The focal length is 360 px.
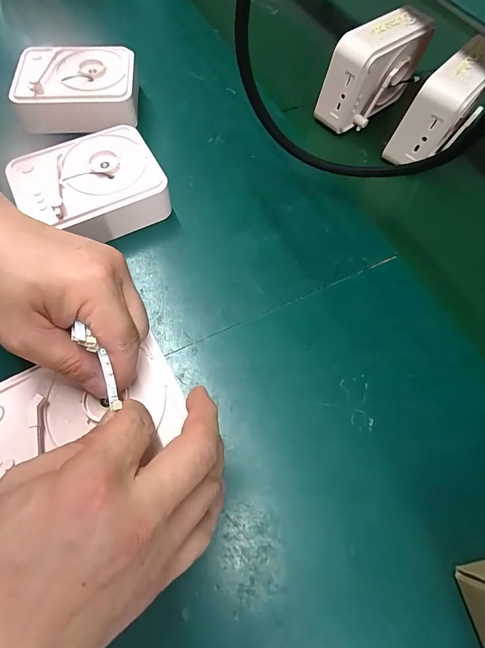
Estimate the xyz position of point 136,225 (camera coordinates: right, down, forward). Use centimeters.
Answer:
(-10.0, -9.4, 31.6)

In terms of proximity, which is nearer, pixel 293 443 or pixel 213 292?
pixel 293 443

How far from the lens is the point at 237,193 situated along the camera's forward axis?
350mm

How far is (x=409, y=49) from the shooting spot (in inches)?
14.10

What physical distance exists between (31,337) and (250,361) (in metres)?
0.162

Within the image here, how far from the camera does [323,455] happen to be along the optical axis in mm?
270

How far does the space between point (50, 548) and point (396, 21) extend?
503 millimetres

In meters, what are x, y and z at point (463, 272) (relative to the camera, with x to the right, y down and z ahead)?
(0.216, -0.054, 0.365)

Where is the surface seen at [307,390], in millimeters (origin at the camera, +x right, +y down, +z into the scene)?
(49, 48, 287)

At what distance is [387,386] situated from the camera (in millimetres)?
294

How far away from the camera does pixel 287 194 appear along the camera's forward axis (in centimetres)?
35.6

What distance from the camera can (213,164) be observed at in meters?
0.365

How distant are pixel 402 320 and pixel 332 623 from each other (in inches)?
8.37

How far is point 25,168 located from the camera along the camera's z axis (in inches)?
11.45

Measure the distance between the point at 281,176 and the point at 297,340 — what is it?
0.594 feet

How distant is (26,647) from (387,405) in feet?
0.809

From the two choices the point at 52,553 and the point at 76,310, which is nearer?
the point at 52,553

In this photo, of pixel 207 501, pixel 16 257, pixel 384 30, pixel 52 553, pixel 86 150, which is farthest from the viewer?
pixel 384 30

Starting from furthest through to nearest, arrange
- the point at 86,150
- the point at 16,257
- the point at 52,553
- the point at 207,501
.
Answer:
the point at 86,150
the point at 207,501
the point at 16,257
the point at 52,553

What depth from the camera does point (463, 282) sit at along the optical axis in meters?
0.362

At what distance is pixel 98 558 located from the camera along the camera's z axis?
0.468ft

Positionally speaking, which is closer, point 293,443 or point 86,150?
point 293,443

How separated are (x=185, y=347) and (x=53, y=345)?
11.5cm
